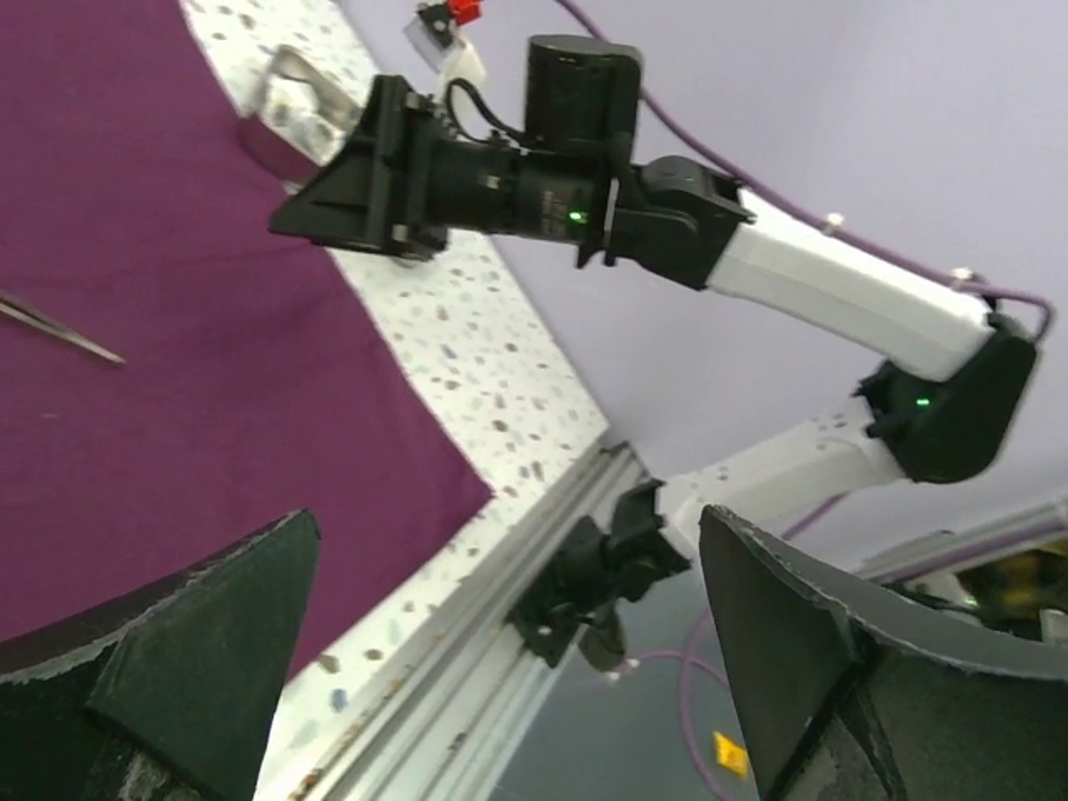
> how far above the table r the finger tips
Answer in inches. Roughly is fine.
12 inches
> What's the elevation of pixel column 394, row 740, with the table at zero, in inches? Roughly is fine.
0 inches
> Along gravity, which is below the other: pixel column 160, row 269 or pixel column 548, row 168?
Pixel column 160, row 269
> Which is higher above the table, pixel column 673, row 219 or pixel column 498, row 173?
Pixel column 673, row 219
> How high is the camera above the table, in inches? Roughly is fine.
16 inches
